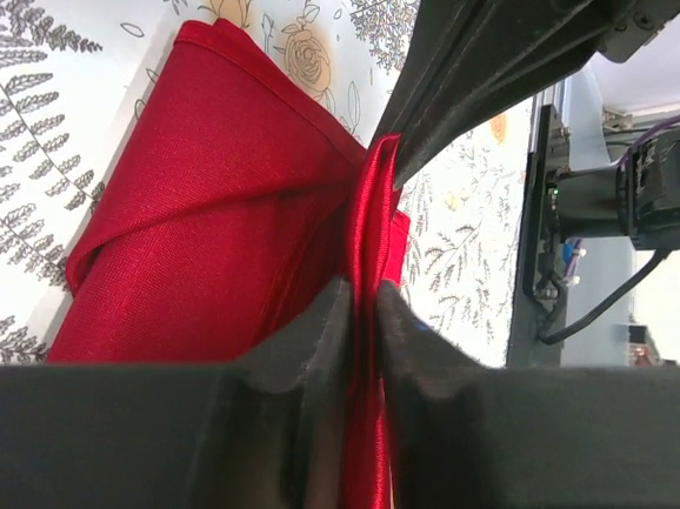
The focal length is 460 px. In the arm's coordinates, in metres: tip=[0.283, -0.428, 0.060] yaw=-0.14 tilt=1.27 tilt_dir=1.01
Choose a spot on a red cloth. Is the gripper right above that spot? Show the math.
Red cloth: pixel (241, 198)
Going straight down, the gripper lands at: (307, 289)
Gap right in the image ≈ -0.029 m
Gap up in the image ≈ 0.028 m
Image right, in the arm's axes = (cos(yaw), sin(yaw)) = (cos(-0.14), sin(-0.14)) = (0.990, -0.140)
Image up, in the arm's axes = (-sin(yaw), cos(yaw)) = (0.140, 0.990)
Move = gap right × image right + gap up × image up = -0.029 × (0.990, -0.140) + 0.028 × (0.140, 0.990) = (-0.025, 0.032) m
Goal = tip + move = (0.283, -0.428) + (-0.025, 0.032) = (0.258, -0.396) m
Length of the move = √((-0.025)² + 0.032²) = 0.041 m
Lined up (within 0.02 m)? 0.041 ≥ 0.02, so no
